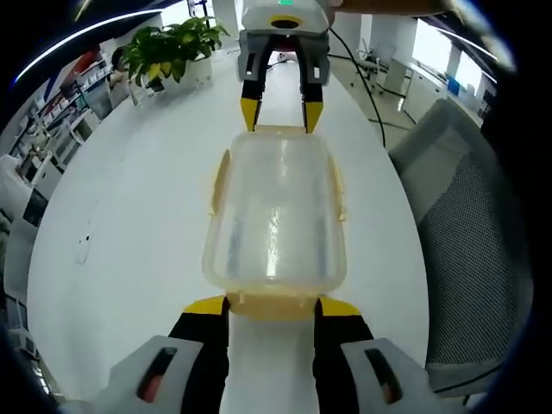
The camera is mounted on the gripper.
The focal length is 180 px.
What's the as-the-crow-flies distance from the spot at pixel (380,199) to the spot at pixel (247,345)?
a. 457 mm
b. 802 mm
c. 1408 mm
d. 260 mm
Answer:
d. 260 mm
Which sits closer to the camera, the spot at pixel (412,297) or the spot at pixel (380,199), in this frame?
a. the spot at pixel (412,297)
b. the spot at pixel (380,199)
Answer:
a. the spot at pixel (412,297)
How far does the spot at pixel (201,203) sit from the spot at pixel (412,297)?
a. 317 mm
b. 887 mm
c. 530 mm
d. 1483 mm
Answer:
a. 317 mm
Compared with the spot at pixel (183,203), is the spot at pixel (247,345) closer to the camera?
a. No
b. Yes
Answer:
b. Yes
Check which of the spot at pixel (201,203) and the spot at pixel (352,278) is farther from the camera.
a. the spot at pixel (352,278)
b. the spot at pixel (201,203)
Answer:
b. the spot at pixel (201,203)
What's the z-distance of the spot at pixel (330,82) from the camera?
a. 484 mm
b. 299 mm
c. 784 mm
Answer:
a. 484 mm
